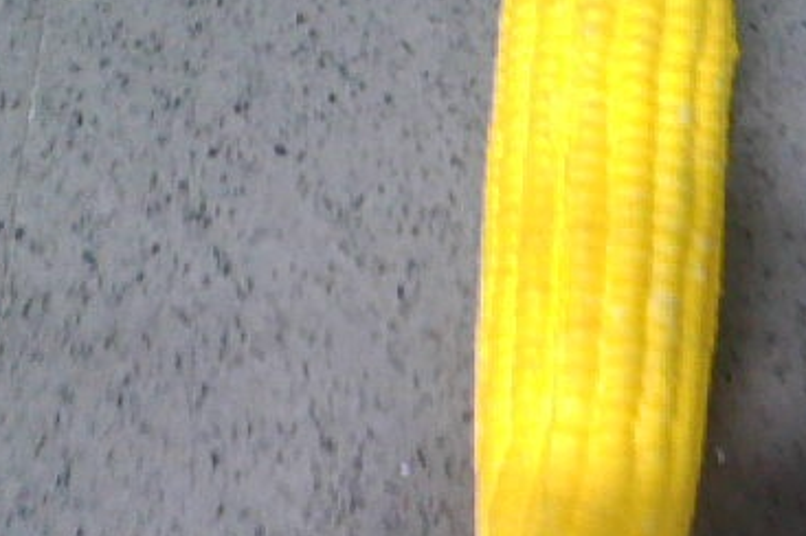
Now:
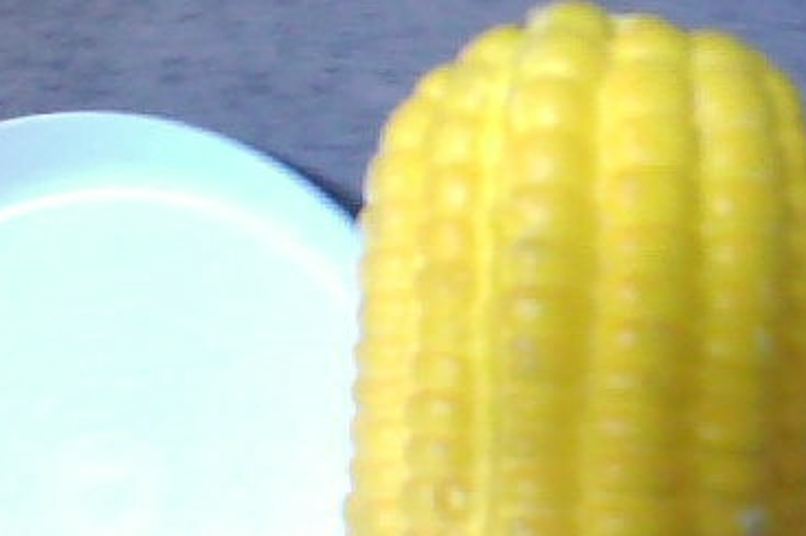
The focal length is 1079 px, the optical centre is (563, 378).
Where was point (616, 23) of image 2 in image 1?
moved
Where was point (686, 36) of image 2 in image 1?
moved
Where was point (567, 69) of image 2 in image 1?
moved
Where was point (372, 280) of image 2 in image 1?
moved
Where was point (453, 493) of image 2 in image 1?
moved
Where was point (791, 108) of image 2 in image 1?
moved
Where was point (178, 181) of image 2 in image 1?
out of view
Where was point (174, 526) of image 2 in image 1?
out of view
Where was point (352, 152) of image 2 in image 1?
out of view
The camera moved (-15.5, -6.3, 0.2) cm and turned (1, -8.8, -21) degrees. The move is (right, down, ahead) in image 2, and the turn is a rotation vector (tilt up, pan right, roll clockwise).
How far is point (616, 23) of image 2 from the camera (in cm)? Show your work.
Same point in image 1: it moved, so can't triangulate
Depth by eye ≈ 10.1 cm
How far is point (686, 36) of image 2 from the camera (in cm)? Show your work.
Same point in image 1: it moved, so can't triangulate
Depth by eye ≈ 10.1 cm
